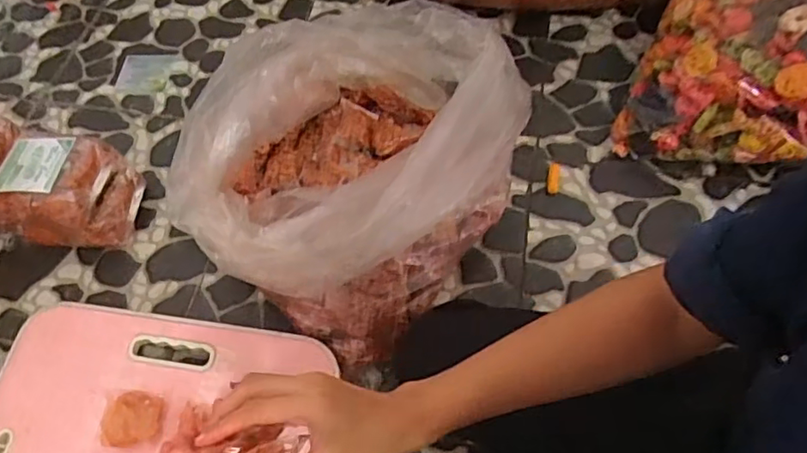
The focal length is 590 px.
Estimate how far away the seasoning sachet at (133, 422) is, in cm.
63.3
